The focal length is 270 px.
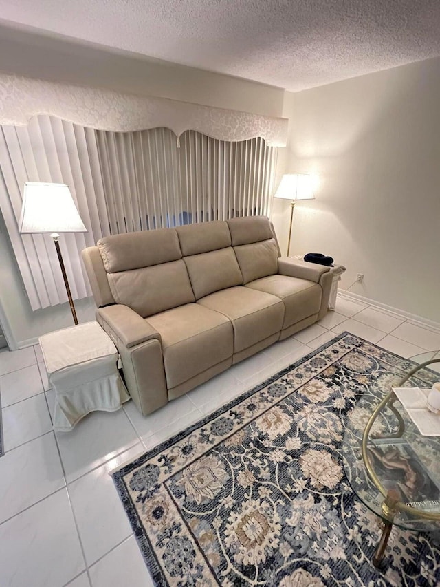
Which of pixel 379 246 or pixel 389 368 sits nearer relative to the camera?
pixel 389 368

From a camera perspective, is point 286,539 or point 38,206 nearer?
point 286,539

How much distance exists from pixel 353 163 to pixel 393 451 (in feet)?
9.31

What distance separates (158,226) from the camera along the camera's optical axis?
274 centimetres

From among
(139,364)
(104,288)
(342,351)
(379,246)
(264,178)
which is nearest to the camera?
(139,364)

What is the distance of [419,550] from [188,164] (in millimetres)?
3085

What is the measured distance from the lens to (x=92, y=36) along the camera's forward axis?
1.94 m

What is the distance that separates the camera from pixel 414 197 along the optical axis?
2617 millimetres

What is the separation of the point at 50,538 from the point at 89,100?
8.62ft

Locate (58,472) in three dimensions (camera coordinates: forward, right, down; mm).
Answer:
(1429, -844, 931)

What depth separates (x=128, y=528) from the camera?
120 centimetres

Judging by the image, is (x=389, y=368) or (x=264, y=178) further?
(x=264, y=178)

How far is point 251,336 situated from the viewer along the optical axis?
82.8 inches

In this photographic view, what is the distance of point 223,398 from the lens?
6.21 feet

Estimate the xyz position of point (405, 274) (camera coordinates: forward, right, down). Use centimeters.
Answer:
(284, 192, -19)

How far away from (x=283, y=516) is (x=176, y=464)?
58 centimetres

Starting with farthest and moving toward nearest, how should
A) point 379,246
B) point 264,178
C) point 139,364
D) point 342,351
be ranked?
point 264,178 → point 379,246 → point 342,351 → point 139,364

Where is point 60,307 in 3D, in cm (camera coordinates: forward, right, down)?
(251, -146, 13)

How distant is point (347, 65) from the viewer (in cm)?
246

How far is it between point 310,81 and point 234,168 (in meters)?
1.17

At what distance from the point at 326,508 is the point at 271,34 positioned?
285 centimetres

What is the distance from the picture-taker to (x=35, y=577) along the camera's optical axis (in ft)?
3.45

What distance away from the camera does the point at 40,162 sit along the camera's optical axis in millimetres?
2045
